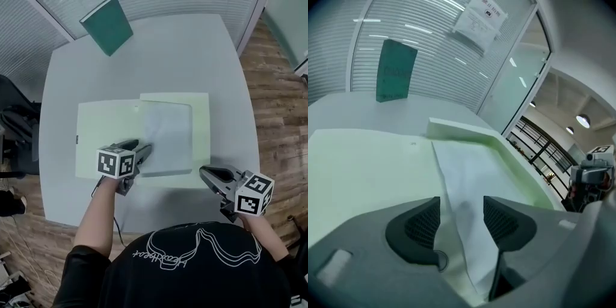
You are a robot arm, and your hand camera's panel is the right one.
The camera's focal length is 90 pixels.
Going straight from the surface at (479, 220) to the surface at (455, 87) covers 82.0 centimeters.
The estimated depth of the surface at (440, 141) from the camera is 22.9 centimeters.
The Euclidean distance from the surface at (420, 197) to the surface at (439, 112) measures 37.7 centimeters.
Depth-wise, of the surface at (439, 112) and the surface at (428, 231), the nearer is the surface at (428, 231).
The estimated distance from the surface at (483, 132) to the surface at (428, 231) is 24.1 centimeters.
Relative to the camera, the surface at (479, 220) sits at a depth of 12.0 centimeters.
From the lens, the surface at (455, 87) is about 63.2 centimeters away.
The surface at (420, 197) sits 11.9 centimeters from the camera.
